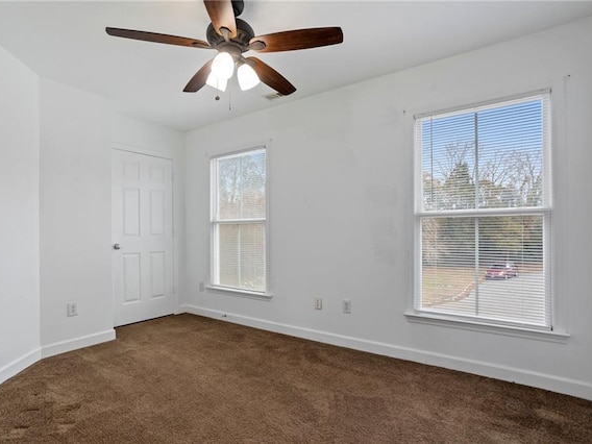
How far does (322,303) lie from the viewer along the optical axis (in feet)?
11.3

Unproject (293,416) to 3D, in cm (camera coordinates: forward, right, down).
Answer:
(208, -2, 115)

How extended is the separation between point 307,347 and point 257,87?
2489mm

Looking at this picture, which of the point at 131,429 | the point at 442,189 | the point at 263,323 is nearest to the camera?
the point at 131,429

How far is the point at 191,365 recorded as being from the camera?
2835 millimetres

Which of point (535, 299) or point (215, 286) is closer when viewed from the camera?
point (535, 299)

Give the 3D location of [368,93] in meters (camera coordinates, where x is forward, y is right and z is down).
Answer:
(3.20, 0.66, -1.17)

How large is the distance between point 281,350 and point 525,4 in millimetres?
3106

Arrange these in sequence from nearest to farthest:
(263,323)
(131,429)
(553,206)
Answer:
1. (131,429)
2. (553,206)
3. (263,323)

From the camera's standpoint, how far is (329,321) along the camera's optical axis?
3393 mm

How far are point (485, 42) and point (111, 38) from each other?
269 centimetres

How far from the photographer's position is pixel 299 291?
3.60 meters

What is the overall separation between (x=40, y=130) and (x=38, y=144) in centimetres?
13

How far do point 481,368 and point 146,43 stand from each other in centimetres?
344

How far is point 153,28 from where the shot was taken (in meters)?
2.32

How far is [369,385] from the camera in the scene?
2492mm

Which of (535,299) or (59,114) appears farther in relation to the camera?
(59,114)

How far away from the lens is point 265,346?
329 cm

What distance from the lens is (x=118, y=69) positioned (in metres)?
2.89

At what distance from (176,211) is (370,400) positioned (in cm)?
338

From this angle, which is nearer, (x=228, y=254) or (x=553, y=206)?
(x=553, y=206)

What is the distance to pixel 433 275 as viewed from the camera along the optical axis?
291 centimetres

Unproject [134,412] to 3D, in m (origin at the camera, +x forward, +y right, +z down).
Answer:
(2.11, -0.98, 1.16)
